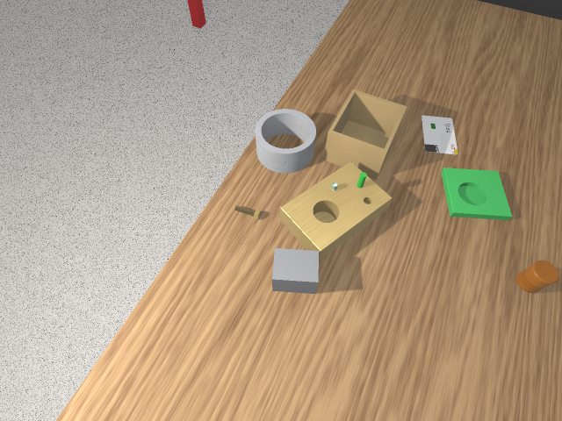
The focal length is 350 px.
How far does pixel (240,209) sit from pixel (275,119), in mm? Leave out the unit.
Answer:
165
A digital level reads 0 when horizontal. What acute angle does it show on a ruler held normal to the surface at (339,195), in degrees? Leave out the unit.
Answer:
89
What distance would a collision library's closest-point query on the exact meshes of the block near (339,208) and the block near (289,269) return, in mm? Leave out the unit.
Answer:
5
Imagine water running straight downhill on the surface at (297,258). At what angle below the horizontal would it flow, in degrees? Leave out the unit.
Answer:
0
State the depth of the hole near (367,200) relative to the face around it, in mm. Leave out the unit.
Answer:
14
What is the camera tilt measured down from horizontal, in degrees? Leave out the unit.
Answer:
58
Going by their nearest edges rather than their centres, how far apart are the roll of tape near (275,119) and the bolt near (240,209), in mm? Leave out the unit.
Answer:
80
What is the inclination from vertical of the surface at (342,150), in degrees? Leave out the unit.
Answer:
0
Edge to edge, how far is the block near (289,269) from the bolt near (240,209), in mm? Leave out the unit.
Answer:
69
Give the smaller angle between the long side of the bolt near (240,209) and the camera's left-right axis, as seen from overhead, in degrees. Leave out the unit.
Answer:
20
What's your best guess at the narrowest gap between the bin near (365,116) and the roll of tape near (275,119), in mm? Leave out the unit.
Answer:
18
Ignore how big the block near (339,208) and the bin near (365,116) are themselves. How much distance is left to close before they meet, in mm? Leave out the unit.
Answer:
13
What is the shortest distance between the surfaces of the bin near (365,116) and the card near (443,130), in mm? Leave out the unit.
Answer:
48
